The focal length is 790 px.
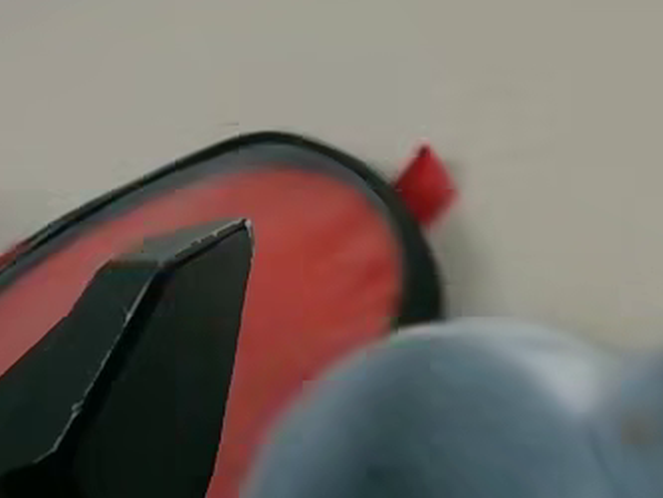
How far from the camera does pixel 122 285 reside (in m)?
0.08

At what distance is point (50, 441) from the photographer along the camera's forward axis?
0.210 ft

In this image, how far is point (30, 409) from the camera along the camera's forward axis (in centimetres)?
6.8

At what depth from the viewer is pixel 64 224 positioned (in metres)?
0.29

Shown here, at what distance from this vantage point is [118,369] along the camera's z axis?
2.78 inches

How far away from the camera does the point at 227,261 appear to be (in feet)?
0.33

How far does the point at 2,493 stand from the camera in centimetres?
6.3

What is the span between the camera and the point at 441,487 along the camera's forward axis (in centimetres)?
12.1

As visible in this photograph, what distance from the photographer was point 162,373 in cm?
7.8
